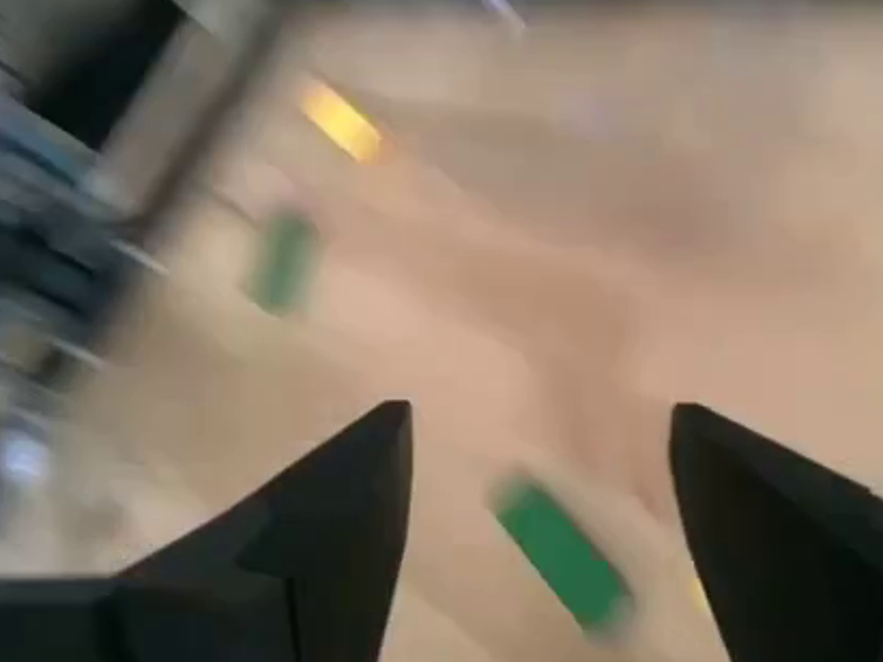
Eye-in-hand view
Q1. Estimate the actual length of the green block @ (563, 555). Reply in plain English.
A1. Judging from the image, the green block @ (563, 555) is about 81 millimetres long.

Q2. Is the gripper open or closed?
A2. Open

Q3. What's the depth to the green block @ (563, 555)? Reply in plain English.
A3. In camera coordinates, the green block @ (563, 555) has a depth of 301 millimetres.

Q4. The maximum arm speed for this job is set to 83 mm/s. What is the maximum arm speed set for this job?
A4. 83 mm/s

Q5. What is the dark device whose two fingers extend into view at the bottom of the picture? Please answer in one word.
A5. Gripper

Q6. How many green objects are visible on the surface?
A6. Two

